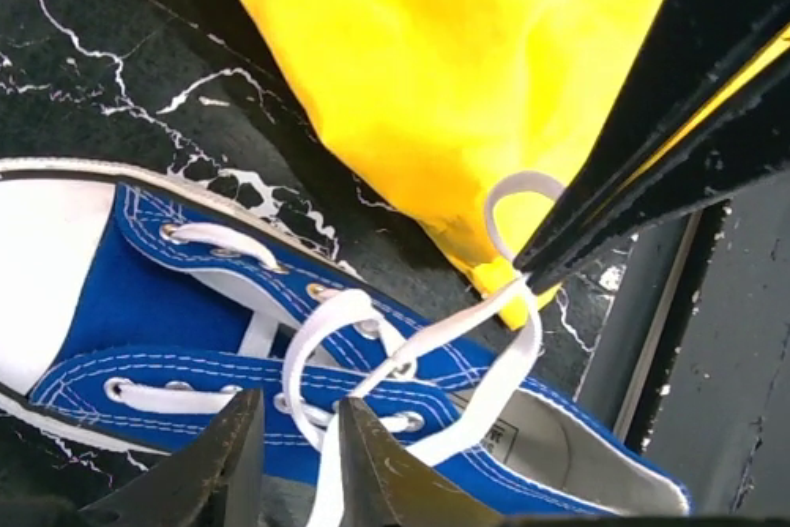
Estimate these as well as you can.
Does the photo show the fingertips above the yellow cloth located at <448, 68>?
No.
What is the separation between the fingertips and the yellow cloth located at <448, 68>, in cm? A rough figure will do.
~16 centimeters.
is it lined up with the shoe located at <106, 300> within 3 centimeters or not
No.
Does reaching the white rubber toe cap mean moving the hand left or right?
Left.
